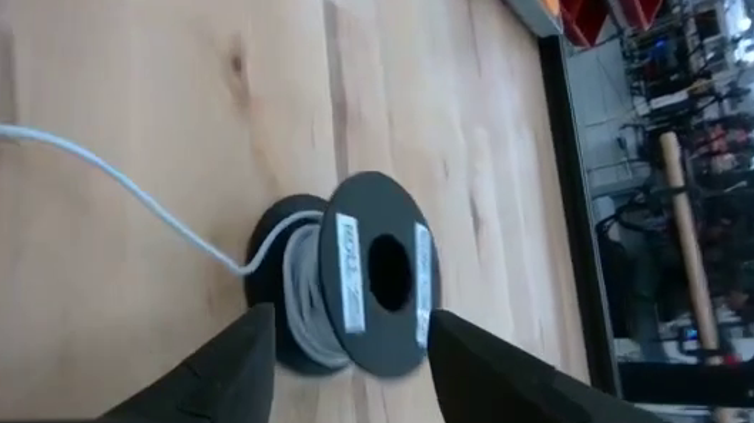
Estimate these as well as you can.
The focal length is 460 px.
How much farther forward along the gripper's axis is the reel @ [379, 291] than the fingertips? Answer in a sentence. The reel @ [379, 291] is 4.4 centimetres ahead.
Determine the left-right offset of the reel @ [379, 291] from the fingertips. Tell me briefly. For the reel @ [379, 291]: 1.2 centimetres to the right.
